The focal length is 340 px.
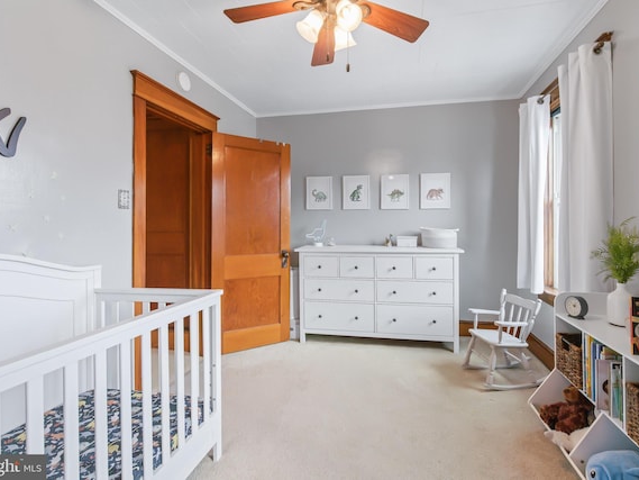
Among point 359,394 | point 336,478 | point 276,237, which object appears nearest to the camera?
point 336,478

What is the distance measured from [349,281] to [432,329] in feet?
2.86

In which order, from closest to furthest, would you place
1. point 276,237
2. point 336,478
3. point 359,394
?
point 336,478
point 359,394
point 276,237

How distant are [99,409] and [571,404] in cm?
214

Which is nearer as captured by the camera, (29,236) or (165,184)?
(29,236)

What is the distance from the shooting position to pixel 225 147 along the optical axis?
3121mm

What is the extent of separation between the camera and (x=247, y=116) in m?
3.82

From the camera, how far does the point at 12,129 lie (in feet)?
4.97

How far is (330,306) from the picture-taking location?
129 inches

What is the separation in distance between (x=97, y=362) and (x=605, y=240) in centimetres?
239

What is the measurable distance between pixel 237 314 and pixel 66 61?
2.20 metres

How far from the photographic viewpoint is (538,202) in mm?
2654

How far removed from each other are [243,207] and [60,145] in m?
1.59

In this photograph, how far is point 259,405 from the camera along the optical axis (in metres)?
2.15

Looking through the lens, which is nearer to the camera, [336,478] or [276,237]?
[336,478]

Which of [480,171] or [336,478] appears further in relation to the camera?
[480,171]

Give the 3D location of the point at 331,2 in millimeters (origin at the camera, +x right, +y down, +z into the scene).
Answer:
(59, -1085, 1546)

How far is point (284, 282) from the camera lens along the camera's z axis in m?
3.41

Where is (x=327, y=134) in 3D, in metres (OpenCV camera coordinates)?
(0.09, -1.18, 3.79)

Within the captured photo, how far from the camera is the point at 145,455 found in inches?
45.8

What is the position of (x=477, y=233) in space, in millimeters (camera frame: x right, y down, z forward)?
(1628, -69, 3423)

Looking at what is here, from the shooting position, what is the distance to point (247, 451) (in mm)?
1698

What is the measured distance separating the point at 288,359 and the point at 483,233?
2.29 m
